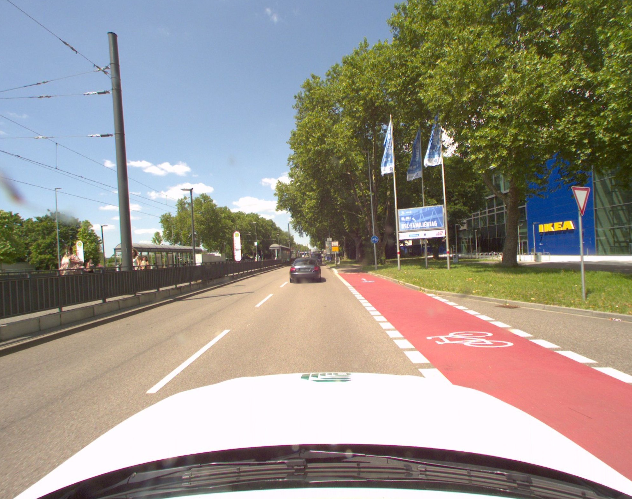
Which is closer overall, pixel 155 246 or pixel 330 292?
pixel 330 292

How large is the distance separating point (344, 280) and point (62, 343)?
14.0 meters

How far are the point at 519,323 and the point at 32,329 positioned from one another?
388 inches

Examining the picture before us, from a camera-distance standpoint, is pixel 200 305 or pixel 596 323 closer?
pixel 596 323

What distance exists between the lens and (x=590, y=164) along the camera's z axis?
15151mm

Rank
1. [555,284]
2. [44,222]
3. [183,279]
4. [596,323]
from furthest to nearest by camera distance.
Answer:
[44,222]
[183,279]
[555,284]
[596,323]

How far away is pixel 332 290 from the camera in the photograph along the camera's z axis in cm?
1321

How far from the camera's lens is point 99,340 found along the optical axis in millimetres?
6037

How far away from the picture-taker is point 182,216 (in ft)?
239

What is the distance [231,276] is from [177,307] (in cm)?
1067

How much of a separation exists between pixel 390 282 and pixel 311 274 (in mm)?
4242

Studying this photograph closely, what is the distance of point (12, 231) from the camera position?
36880 mm

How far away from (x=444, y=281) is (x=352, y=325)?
26.6 feet

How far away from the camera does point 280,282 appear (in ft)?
60.7

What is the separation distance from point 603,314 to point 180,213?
3024 inches

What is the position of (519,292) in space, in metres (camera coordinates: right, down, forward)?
(6.21, 1.30, 9.33)

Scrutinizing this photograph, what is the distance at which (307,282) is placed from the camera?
57.4 feet

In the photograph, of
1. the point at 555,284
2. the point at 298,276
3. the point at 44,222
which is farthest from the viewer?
the point at 44,222

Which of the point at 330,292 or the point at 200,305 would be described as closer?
the point at 200,305

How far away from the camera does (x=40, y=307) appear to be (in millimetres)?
6679

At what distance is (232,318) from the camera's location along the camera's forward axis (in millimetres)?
7751

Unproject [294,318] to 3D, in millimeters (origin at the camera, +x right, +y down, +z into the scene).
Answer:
(-504, 1636, 7371)

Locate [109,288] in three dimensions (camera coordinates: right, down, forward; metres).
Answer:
(-5.79, 1.08, 8.82)
